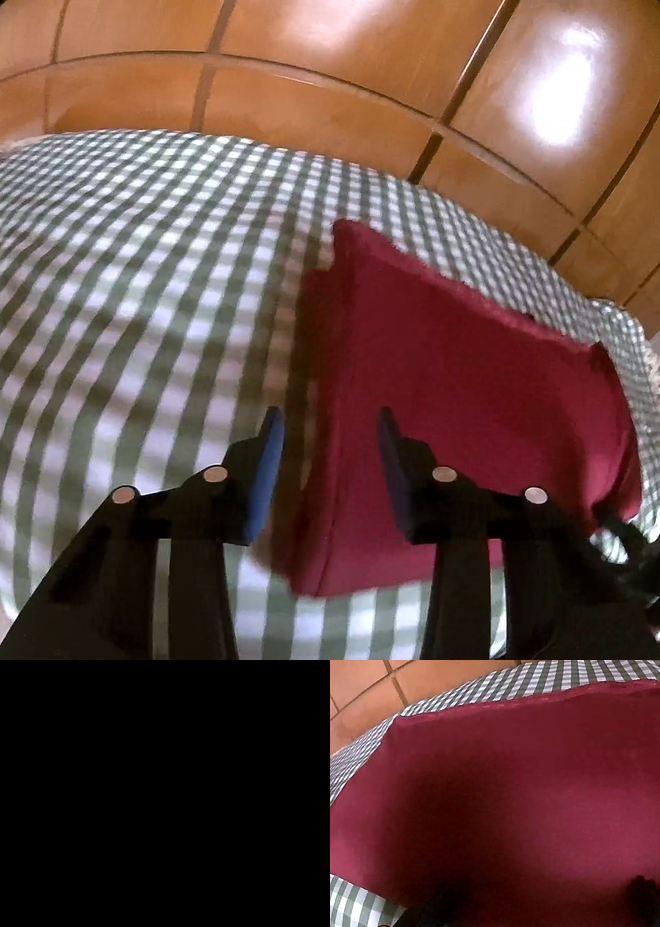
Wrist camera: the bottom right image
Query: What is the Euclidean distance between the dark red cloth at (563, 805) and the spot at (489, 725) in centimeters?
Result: Approximately 13.0 centimetres
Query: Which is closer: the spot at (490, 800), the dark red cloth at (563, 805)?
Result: The dark red cloth at (563, 805)
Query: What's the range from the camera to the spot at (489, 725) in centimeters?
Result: Approximately 21.7 centimetres
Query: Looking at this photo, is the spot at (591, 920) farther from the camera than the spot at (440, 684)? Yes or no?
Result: No
